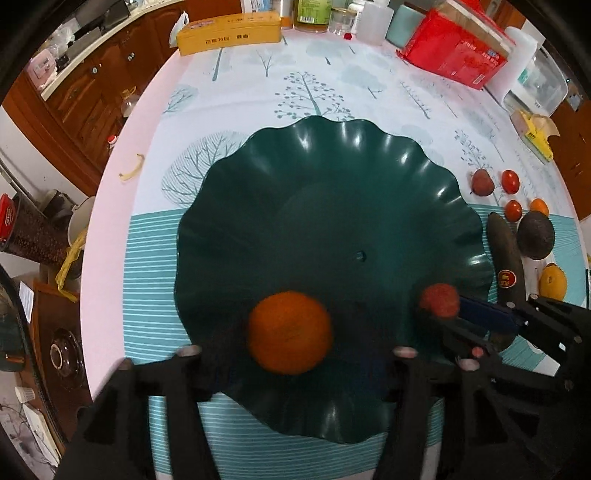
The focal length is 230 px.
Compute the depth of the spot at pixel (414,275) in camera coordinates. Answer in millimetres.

150 millimetres, roughly.

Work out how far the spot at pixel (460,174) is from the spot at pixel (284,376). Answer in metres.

It comes to 0.265 metres.

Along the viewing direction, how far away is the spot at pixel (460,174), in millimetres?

About 198 millimetres from the camera.

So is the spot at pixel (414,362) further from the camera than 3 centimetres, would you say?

yes

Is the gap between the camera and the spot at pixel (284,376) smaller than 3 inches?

no

